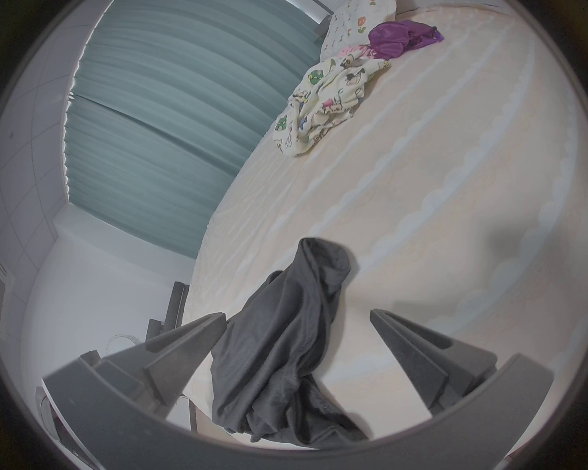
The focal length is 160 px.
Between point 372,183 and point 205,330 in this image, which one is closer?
point 205,330

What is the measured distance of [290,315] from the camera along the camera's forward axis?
15.0 cm

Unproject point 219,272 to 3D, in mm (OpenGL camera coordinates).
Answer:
(-246, -121, -488)

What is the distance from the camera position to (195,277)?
90.4 cm

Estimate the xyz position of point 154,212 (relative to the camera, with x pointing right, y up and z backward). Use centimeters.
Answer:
(-179.8, 30.1, -163.5)

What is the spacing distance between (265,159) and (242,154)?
1.03m

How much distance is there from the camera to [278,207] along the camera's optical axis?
31.2 cm

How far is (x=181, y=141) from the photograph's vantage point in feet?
3.89

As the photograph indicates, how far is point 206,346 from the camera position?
67mm

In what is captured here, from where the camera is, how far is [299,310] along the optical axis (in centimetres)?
15.0

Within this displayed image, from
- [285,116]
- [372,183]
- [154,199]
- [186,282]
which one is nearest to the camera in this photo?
[372,183]

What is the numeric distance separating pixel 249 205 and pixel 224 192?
1399 millimetres

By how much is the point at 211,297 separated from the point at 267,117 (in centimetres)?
148.5

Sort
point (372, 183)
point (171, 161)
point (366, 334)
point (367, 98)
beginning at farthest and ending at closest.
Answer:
point (171, 161), point (367, 98), point (372, 183), point (366, 334)

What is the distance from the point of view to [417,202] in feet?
0.36

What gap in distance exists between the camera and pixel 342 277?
0.453 feet

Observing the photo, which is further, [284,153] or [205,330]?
[284,153]

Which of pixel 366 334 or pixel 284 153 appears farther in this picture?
pixel 284 153

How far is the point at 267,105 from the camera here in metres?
1.15

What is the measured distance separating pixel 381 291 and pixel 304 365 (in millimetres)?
95

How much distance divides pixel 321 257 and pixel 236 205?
0.60m

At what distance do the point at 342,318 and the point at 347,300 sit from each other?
0.66 inches

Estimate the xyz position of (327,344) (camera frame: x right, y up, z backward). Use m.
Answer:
(0.031, -0.097, -0.123)
